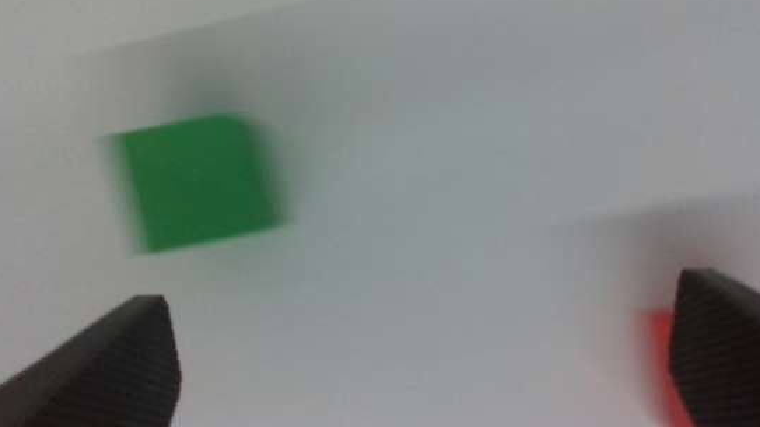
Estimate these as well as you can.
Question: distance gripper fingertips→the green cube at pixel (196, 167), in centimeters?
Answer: 15.8 centimeters

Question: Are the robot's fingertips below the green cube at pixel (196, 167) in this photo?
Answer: yes

